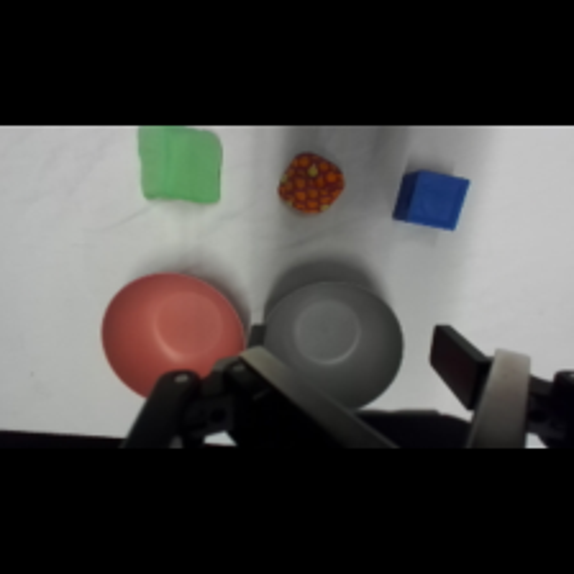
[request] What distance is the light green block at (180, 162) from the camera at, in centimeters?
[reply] 33.8 cm, roughly.
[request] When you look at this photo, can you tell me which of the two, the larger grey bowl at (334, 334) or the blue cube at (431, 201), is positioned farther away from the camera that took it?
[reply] The larger grey bowl lies farther out.
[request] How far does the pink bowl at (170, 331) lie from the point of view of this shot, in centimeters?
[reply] 42.9 cm from the camera.
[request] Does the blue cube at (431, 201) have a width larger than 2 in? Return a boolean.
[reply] True
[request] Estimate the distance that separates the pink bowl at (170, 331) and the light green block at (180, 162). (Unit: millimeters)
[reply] About 222 mm, straight-line.
